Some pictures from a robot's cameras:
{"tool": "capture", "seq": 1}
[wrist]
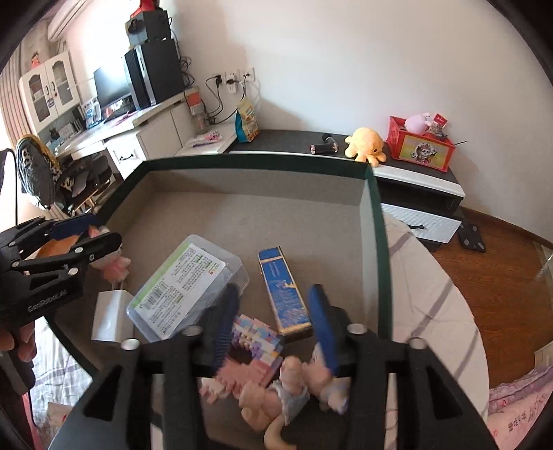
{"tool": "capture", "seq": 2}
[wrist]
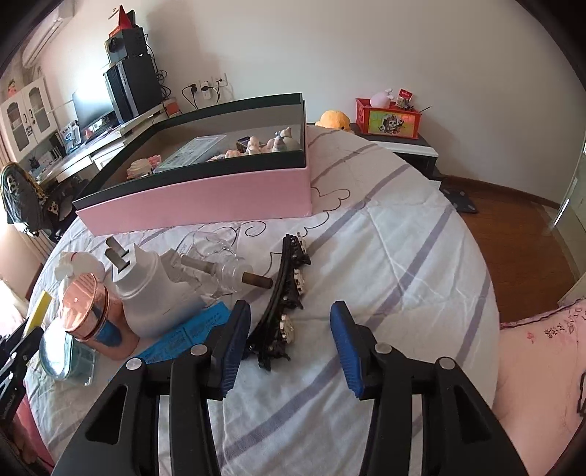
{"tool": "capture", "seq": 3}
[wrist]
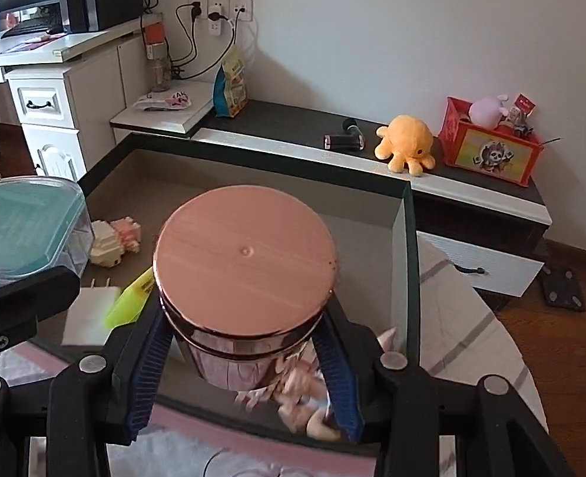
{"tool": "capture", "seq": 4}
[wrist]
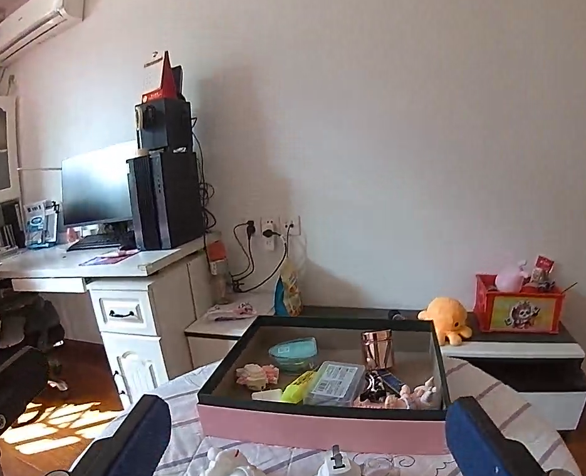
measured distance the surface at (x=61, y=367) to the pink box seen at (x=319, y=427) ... 216.3 cm
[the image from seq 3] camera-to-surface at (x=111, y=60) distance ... 96.0 cm
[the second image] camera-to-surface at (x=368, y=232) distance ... 16.5 cm
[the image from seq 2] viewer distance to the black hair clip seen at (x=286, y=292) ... 13.3 cm
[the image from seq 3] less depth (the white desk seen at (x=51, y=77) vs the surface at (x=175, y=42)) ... the white desk seen at (x=51, y=77)
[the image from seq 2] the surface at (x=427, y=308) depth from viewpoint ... 11.9 cm
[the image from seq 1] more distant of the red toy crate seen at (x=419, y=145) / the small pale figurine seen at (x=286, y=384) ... the red toy crate
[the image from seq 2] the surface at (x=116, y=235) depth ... 20.8 cm
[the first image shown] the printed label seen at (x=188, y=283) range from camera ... 14.1 cm
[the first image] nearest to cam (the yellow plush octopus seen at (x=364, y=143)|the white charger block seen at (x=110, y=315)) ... the white charger block
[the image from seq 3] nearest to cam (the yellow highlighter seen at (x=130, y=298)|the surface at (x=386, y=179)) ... the yellow highlighter seen at (x=130, y=298)
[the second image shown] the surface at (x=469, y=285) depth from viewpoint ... 12.3 cm
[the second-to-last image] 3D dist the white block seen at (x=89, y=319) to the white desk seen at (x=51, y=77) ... 95.0 cm
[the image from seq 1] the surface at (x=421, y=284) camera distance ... 15.4 cm
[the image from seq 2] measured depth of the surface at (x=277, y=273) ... 15.0 cm
